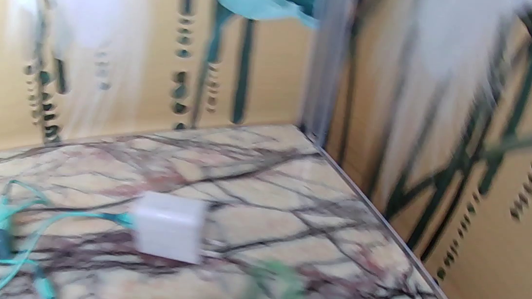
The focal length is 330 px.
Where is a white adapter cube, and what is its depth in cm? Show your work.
Pixel: (169, 228)
Opposite edges: (129, 219), (203, 233)
Apparent size = sqrt((203 - 129)^2 + (233 - 219)^2) = 75 px
True size ≈ 5.7 cm
Distance = focal length * true size / apparent size = 330 * 5.7 / 75 = 25.1 cm
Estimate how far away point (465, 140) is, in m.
0.269
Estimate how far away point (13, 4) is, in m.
0.276
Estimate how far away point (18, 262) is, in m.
0.220
